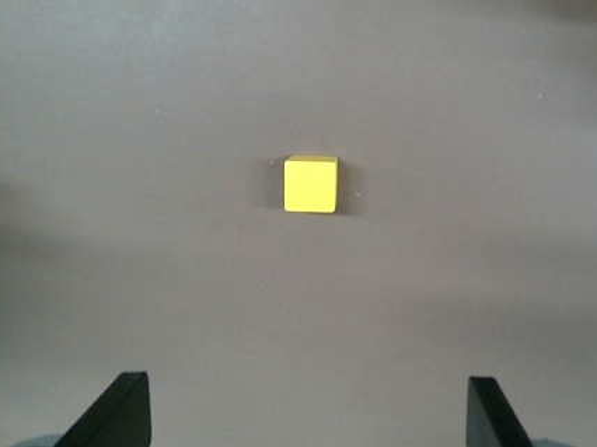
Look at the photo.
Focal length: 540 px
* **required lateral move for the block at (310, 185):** left
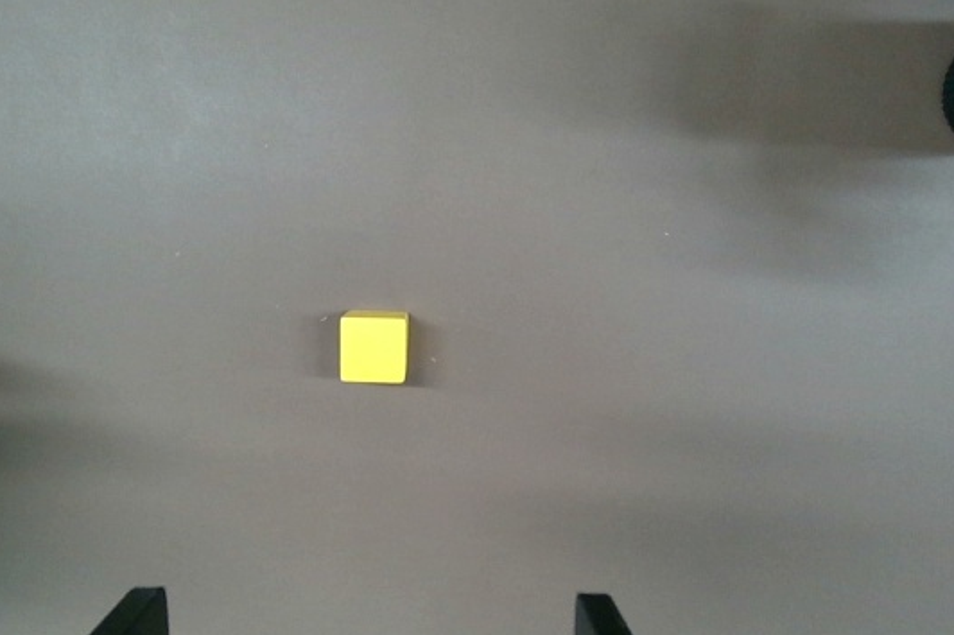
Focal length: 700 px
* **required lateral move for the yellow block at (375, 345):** left
